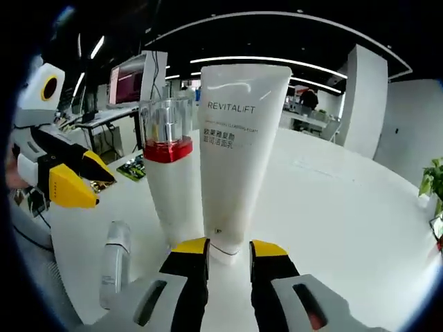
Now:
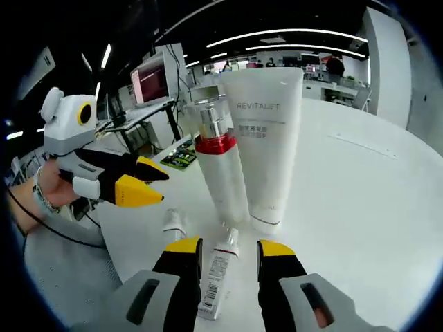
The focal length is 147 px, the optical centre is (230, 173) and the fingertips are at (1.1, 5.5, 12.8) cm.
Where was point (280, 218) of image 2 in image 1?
[239, 248]
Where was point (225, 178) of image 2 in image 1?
[172, 193]
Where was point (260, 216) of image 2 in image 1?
[216, 243]
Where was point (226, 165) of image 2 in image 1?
[175, 177]
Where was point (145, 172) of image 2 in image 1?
[90, 170]
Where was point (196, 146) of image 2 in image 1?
[145, 150]
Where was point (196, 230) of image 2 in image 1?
[141, 249]
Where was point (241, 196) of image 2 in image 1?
[190, 217]
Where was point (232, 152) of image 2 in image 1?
[185, 162]
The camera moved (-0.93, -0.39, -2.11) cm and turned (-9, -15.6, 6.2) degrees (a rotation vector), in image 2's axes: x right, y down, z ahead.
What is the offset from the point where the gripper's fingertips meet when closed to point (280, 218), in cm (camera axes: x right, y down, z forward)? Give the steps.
Match in image 1: (239, 248)
Lens distortion: small
Corrected for the turn = (239, 248) rotated by (9, 15.6, -6.2) degrees = (286, 221)
Disparity in x = 286 - 280 = 6 px, too small to triangulate
Estimated depth: about 15.7 cm
Right of the camera: about 5.8 cm
Down from the camera: about 5.3 cm
From the fingertips = (right, down, depth) - fingertips = (5.8, 5.3, 15.7) - (1.1, 5.5, 12.8) = (4.7, -0.2, 2.9) cm
Would closing now pinch that exact spot? no
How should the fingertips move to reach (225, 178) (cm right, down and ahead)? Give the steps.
Match in image 1: (172, 193)
Lens distortion: small
Corrected for the turn = (172, 193) rotated by (9, 15.6, -6.2) degrees = (216, 173)
Disparity in x = 216 - 225 = -9 px, too small to triangulate
Estimated depth: about 14.7 cm
Right of the camera = (x - centre x) * depth / focal length = (225 - 230) * 14.7 / 147 = -0.5 cm
Down from the camera = (y - centre y) * depth / focal length = (178 - 173) * 14.7 / 147 = 0.5 cm
From the fingertips = (right, down, depth) - fingertips = (-0.5, 0.5, 14.7) - (1.1, 5.5, 12.8) = (-1.6, -5.0, 1.9) cm
Would closing now pinch that exact spot? no
